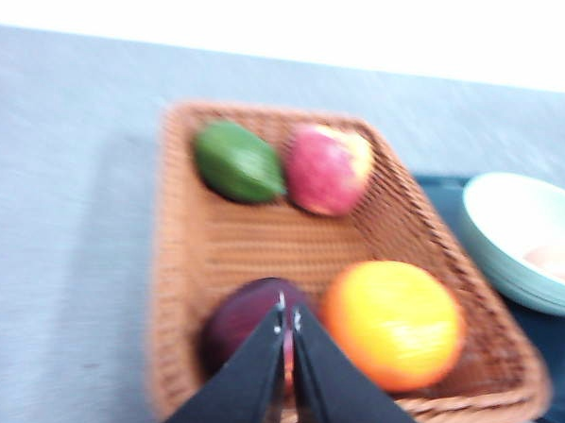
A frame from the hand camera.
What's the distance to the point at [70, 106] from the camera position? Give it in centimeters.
Approximately 47.0 centimeters.
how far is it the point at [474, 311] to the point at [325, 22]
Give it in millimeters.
Approximately 552 millimeters.
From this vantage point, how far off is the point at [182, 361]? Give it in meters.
Depth: 0.192 meters.
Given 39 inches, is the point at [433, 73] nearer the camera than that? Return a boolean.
True
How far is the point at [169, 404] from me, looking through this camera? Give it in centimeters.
About 17.4 centimeters from the camera.
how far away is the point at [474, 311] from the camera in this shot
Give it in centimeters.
25.7 centimeters from the camera.
